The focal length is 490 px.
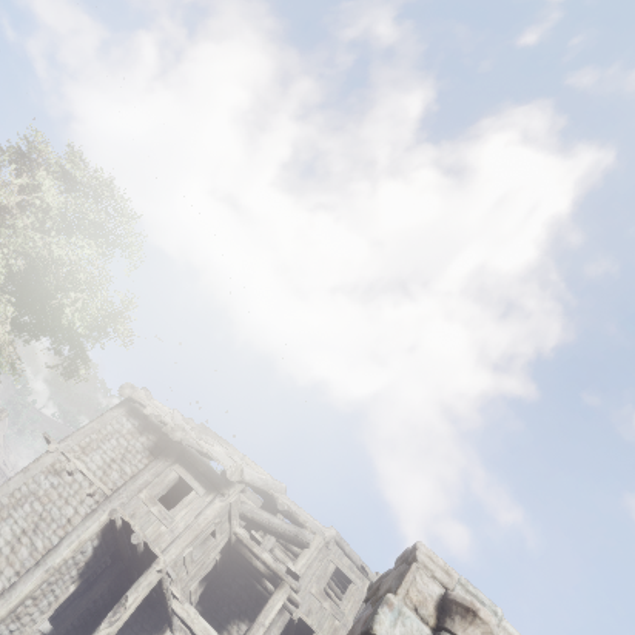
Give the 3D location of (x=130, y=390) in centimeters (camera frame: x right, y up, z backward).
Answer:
(-652, -246, -1647)

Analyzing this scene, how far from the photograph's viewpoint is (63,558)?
43.1ft

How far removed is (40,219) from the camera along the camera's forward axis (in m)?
16.8

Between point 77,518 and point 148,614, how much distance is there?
5224mm

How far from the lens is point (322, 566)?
19.2m

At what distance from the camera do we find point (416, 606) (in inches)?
309

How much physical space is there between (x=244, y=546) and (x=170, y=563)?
170 inches

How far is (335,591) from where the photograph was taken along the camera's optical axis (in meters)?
22.0

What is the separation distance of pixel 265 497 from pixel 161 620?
5.51 meters

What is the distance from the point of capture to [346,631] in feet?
58.7

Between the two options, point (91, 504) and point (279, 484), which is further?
point (279, 484)

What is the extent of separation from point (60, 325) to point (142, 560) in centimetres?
855

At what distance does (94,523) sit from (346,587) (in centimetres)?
1099

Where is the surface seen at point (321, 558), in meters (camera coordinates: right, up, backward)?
(-0.11, -8.63, -19.18)

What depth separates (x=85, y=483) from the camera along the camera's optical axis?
14683 mm

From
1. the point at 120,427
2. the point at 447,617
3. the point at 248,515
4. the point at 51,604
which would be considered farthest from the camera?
the point at 248,515

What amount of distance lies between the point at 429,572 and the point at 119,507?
389 inches

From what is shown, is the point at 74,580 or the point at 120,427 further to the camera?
the point at 120,427

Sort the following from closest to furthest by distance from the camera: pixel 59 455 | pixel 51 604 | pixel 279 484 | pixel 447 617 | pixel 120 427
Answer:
pixel 447 617 → pixel 51 604 → pixel 59 455 → pixel 120 427 → pixel 279 484

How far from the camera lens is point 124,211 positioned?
57.8 feet

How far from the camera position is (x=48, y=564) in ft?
42.1

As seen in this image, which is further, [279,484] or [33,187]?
[279,484]

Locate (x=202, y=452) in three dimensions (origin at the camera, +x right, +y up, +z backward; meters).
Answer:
(-3.95, -4.38, -16.48)
